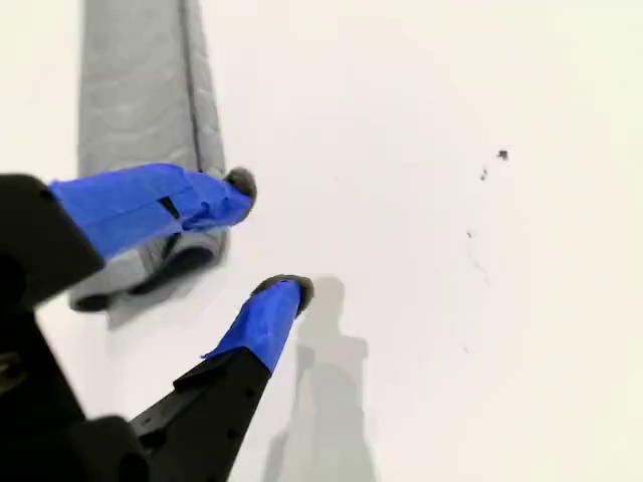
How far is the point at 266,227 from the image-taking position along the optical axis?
0.209 m

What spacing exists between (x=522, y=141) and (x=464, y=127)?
0.071 ft

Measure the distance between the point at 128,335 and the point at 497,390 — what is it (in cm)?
19.1

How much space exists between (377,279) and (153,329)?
130mm

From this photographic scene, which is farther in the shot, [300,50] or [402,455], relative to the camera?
[300,50]

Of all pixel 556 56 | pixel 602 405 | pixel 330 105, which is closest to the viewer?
pixel 602 405

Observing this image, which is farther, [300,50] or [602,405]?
[300,50]

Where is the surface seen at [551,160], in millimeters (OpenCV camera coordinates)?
(72, -25, 145)

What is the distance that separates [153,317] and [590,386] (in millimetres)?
197

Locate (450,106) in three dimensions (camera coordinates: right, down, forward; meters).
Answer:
(0.047, -0.050, 0.170)

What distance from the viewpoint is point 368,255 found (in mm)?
174

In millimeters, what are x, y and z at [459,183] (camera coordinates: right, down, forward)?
(47, -20, 160)

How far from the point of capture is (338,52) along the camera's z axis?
0.680 ft

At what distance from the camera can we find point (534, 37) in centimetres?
15.6

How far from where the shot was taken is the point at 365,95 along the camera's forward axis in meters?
0.194

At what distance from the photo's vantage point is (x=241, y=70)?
245mm

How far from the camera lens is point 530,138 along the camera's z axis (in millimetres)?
150

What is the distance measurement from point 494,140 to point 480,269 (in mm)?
46

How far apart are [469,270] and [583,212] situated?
0.037m

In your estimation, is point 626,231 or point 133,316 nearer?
point 626,231

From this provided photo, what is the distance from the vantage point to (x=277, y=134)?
21.9 centimetres

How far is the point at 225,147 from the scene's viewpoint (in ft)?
0.784

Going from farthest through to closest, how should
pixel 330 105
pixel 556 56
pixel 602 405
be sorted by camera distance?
1. pixel 330 105
2. pixel 556 56
3. pixel 602 405
